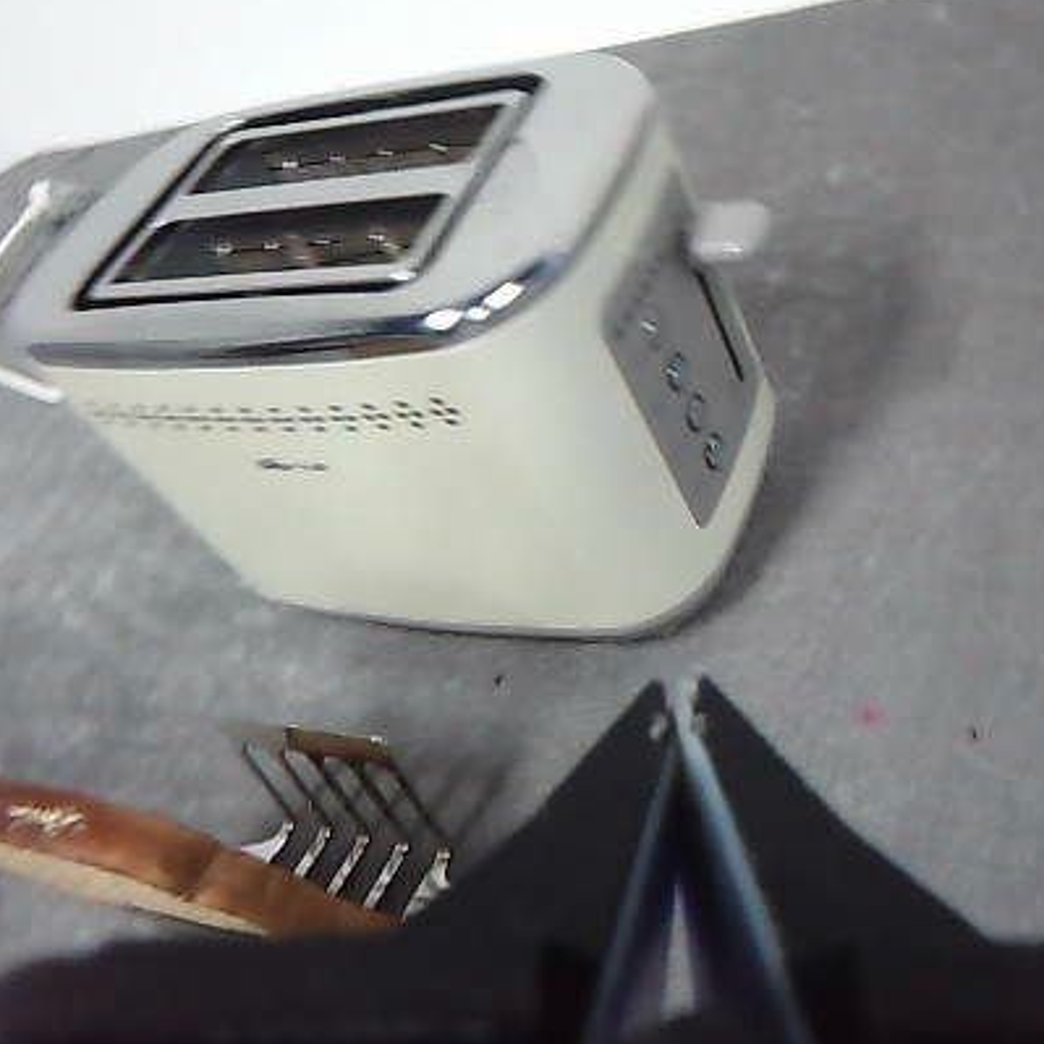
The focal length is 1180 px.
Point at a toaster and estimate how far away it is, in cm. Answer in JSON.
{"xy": [412, 370], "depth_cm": 36.0}
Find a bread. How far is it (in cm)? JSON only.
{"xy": [108, 854], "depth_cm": 32.1}
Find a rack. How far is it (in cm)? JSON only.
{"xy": [344, 820], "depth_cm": 46.4}
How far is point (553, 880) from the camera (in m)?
0.086
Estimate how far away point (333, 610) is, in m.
0.521
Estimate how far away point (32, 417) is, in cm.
75.8
